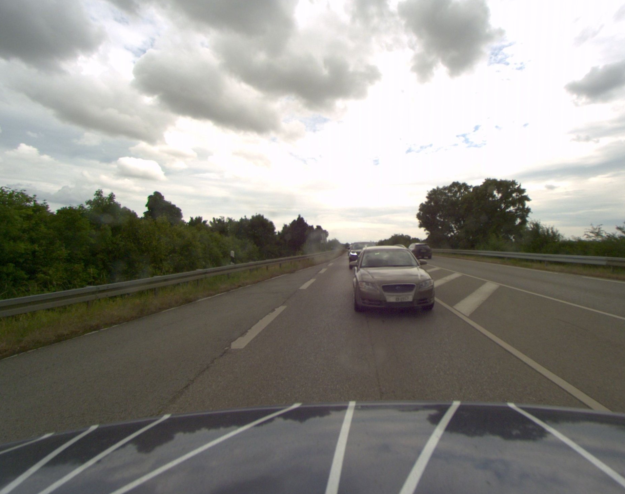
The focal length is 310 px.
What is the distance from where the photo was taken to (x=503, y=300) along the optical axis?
7618 mm

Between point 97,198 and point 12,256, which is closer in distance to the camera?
point 12,256

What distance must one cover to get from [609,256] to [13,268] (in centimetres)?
2622

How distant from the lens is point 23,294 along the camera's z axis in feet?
44.9

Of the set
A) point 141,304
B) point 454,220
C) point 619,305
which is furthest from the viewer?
point 454,220

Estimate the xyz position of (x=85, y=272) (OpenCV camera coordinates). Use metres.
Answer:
(-11.78, 1.34, 18.14)

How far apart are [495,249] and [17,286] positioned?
2851cm

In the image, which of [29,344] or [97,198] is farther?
[97,198]

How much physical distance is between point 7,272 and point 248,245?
26.6 meters

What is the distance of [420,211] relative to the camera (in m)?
44.1

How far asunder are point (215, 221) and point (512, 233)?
189 ft

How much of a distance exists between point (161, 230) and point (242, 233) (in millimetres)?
35080

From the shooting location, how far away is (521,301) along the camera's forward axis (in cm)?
734

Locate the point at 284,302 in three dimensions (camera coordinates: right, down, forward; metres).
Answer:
(-0.74, 1.61, 9.17)

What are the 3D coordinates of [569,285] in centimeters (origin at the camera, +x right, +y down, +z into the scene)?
(878, 131, 941)

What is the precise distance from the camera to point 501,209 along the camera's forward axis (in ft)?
108

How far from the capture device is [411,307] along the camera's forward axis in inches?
239

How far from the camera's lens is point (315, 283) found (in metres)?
12.8

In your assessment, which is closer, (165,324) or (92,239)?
(165,324)

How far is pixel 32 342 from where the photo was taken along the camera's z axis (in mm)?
6095

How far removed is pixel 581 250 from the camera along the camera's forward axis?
535 inches

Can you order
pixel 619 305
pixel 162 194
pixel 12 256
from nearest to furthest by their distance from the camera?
pixel 619 305 < pixel 12 256 < pixel 162 194

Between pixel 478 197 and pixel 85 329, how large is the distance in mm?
35255
